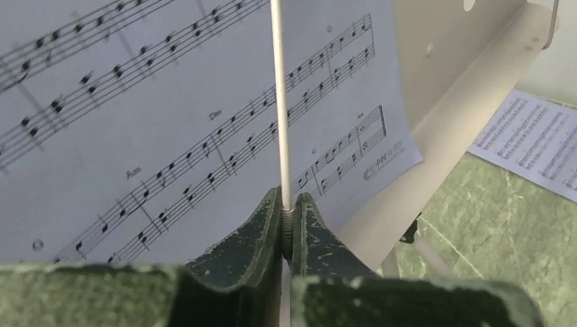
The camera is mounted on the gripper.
Q: Depth to the point at (202,104), please. In centimeters, please.
A: 13
Q: Depth to the point at (164,72), please. In centimeters, please.
A: 12
Q: Depth to the point at (419,85), please. In centimeters, please.
A: 23
Q: Depth to the point at (146,124), please. In centimeters, please.
A: 12
Q: Depth to the point at (225,160), please. In centimeters, please.
A: 15
